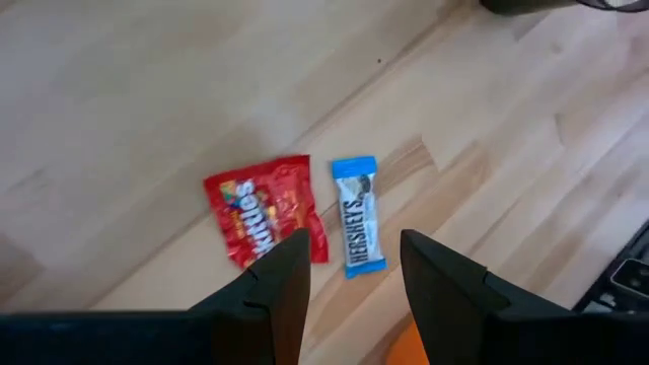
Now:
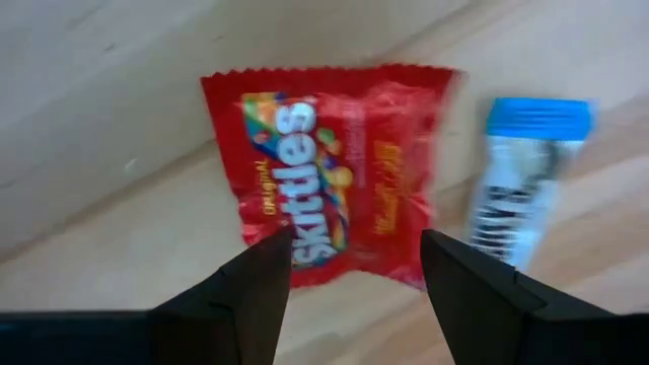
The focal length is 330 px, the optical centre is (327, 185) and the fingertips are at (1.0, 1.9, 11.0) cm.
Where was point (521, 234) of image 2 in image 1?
[365, 223]
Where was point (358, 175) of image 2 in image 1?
[279, 208]
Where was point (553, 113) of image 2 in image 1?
[359, 163]
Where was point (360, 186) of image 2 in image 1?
[281, 213]
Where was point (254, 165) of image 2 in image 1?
[230, 215]
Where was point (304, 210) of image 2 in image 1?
[258, 230]
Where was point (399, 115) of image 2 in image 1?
[291, 177]
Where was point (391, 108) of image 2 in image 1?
[287, 175]
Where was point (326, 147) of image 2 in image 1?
[261, 198]
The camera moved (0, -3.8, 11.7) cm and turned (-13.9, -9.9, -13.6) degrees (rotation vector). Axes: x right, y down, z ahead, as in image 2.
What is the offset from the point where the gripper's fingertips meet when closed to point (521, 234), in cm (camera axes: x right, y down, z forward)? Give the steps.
Same point in image 1: (365, 223)
Lens distortion: small
Without the rotation = (365, 223) rotated by (13.9, 9.9, 13.6) degrees = (423, 158)
Shift in x = 423 - 521 = -98 px
Pixels from centre = 423 - 327 = 96 px
Depth = (focal length * move right - pixels from centre * move ahead) / shift = (330 * 0 - 96 * 11.7) / (-98) = (0 - 1123.2) / (-98) = -1123.2 / (-98) = 11.5 cm
Right of the camera = (x - centre x) * depth / focal length = (521 - 327) * 11.5 / 330 = 6.8 cm
Down from the camera = (y - centre y) * depth / focal length = (234 - 185) * 11.5 / 330 = 1.7 cm
From the fingertips = (right, down, depth) - fingertips = (6.8, 1.7, 11.5) - (1.0, 1.9, 11.0) = (5.8, -0.2, 0.5) cm
Is that point where the fingertips would close? no
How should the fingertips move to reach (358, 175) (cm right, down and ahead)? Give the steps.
Same point in image 1: (279, 208)
Lens distortion: small
Without the rotation = (279, 208) rotated by (13.9, 9.9, 13.6) degrees = (341, 123)
Shift in y = 123 - 175 = -52 px
Pixels from centre = 123 - 185 = -62 px
Depth = (focal length * move down - pixels from centre * move ahead) / shift = (330 * (-3.8) - (-62) * 11.7) / (-52) = (-1254 - (-725.4)) / (-52) = -528.6 / (-52) = 10.2 cm
Right of the camera = (x - centre x) * depth / focal length = (358 - 327) * 10.2 / 330 = 1.0 cm
Down from the camera = (y - centre y) * depth / focal length = (175 - 185) * 10.2 / 330 = -0.3 cm
From the fingertips = (right, down, depth) - fingertips = (1.0, -0.3, 10.2) - (1.0, 1.9, 11.0) = (0.0, -2.2, -0.8) cm
Is that point where the fingertips would close? no
